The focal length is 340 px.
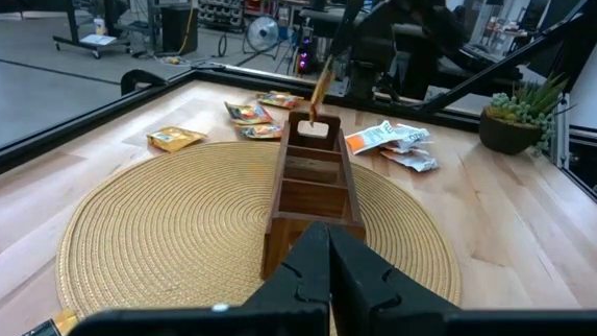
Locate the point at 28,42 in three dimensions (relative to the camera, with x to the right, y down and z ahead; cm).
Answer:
(-312.9, -145.5, 393.5)

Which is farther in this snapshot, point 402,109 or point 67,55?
point 67,55

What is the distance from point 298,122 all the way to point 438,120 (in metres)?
0.40

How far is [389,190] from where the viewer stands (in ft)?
1.43

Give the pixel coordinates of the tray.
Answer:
(313, 182)

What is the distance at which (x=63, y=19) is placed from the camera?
4.29 meters

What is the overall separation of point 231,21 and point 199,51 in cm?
48.8

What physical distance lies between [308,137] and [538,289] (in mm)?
303

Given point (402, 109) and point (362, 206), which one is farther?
point (402, 109)

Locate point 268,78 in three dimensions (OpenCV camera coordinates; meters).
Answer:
(-0.070, -0.206, 0.789)

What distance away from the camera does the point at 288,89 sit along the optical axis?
2.490 feet

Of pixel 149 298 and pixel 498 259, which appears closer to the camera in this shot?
pixel 149 298

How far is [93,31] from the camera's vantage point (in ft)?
12.26

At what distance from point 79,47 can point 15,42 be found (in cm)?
94.5

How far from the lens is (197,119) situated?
56.0 cm

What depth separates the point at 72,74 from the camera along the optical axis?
311.3cm

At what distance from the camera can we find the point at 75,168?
1.263 ft

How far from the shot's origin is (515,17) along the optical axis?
295.9 centimetres
